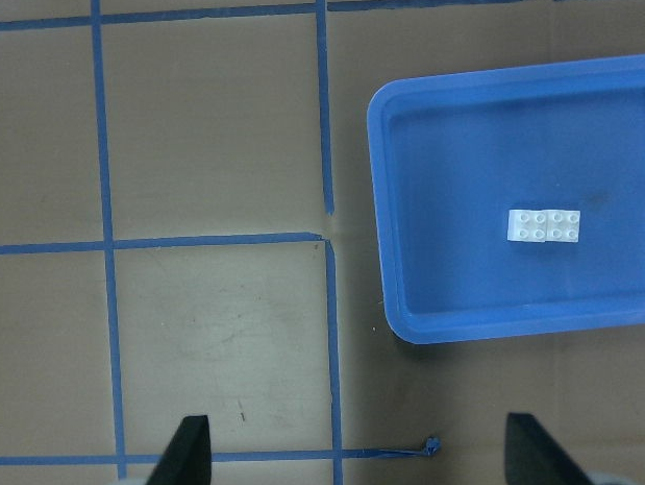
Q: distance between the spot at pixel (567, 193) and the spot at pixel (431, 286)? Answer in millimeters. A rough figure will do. Close to 170 mm.
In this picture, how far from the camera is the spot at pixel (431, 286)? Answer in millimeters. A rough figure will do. I'd say 512 mm.
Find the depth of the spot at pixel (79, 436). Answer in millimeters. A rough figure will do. Somewhere near 531 mm.
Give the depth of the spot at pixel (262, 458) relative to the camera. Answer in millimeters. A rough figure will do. Its depth is about 527 mm.
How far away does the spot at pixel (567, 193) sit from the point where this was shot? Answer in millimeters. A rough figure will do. Close to 504 mm.
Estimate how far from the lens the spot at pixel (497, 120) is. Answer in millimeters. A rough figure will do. Roughly 502 mm from the viewpoint.
